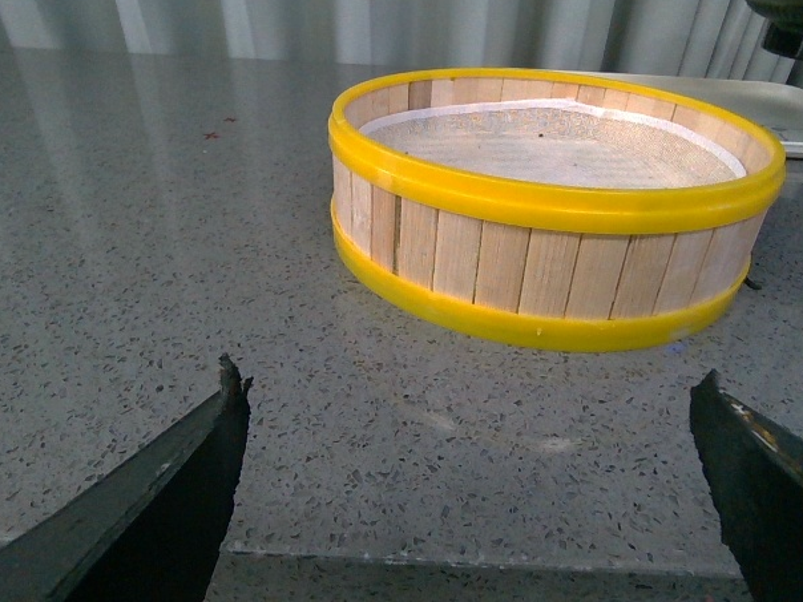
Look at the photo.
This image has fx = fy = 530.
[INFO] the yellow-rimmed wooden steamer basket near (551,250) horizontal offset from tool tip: right 1.5 in
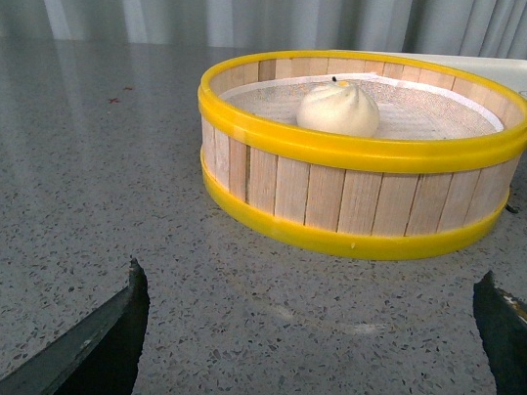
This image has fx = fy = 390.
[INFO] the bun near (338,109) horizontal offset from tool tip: right 1.4 in
